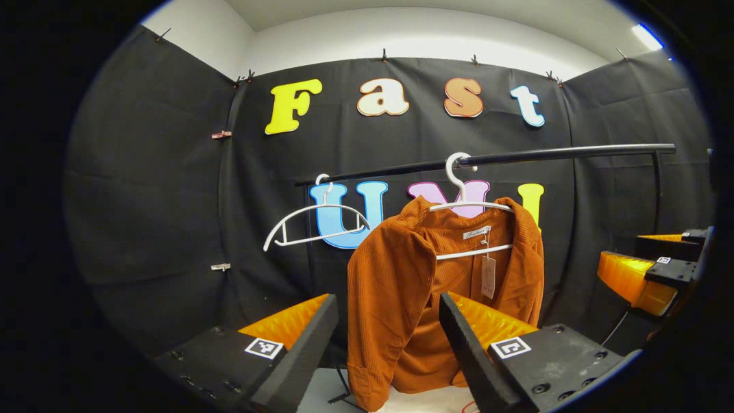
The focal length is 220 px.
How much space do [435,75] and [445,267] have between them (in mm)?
1026

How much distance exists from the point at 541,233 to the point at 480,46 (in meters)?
1.293

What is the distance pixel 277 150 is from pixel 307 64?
612 mm

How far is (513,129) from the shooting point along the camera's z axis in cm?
78.4

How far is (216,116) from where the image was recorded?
848 mm

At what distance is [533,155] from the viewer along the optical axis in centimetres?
24.9

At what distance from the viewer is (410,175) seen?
0.886 meters

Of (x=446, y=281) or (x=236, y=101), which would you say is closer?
(x=446, y=281)

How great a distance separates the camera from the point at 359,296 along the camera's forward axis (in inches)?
12.93

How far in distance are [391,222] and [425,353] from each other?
345 millimetres

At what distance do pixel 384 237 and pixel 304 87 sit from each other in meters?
1.010

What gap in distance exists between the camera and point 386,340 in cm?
32.6

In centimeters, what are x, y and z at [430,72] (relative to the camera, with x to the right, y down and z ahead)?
(30.1, -77.0, 87.8)

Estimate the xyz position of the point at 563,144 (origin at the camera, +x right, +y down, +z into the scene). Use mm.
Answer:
(979, -347, 722)

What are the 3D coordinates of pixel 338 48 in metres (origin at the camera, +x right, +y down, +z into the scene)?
(-0.200, -1.035, 0.950)

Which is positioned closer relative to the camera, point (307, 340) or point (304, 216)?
point (307, 340)

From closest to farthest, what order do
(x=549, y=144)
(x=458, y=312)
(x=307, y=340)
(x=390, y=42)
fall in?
(x=307, y=340)
(x=458, y=312)
(x=549, y=144)
(x=390, y=42)

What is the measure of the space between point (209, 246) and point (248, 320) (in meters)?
0.483

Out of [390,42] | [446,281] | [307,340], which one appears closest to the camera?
[307,340]

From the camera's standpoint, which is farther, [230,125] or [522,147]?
[230,125]

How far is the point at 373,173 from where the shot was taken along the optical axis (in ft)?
1.570

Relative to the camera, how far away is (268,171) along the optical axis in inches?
36.59

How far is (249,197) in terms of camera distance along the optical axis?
3.037 feet
